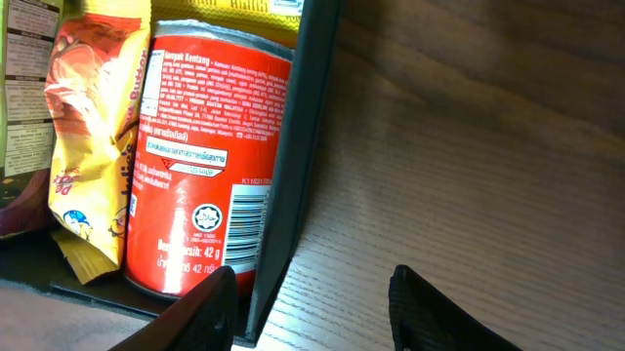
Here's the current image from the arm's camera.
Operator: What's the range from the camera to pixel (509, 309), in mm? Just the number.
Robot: 177
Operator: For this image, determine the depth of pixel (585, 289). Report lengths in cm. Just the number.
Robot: 17.2
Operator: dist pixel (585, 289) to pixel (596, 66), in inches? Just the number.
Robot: 4.7
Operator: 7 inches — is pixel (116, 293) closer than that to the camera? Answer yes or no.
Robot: Yes.
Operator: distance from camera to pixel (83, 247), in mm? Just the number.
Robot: 133
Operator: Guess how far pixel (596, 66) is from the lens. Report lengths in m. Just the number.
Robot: 0.160
